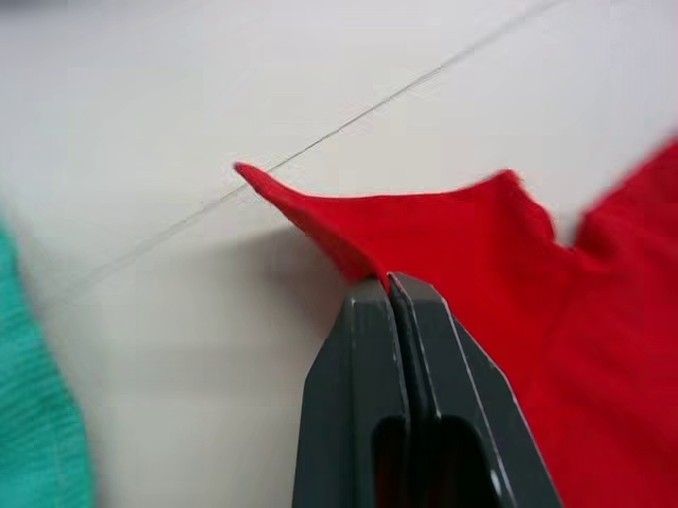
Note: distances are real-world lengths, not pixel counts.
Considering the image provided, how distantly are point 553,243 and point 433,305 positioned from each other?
84 millimetres

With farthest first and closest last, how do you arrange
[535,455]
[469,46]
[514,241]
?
1. [469,46]
2. [514,241]
3. [535,455]

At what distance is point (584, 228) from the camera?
14.9 centimetres

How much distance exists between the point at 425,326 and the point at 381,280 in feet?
0.061

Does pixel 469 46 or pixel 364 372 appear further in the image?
pixel 469 46

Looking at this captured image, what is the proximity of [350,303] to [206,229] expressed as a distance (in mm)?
111

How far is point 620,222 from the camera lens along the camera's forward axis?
14.6 cm

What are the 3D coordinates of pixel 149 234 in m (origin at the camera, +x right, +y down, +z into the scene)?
(-0.075, -0.007, 0.165)

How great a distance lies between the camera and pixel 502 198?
15.0cm

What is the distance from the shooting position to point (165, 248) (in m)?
0.160

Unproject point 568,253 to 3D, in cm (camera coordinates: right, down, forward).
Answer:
(7.4, 0.0, 13.4)

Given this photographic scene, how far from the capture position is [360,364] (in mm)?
61

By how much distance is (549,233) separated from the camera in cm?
13.5

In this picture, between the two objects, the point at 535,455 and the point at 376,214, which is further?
the point at 376,214

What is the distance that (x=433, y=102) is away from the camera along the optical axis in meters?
0.217

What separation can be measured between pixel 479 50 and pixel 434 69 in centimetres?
3.5

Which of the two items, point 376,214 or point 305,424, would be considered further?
point 376,214

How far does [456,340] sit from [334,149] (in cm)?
14.4

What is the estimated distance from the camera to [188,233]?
0.165m

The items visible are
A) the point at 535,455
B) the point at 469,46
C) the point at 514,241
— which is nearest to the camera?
the point at 535,455

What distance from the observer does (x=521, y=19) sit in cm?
26.7

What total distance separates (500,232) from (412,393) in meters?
0.095

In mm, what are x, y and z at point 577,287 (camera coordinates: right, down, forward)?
(76, 11, 131)
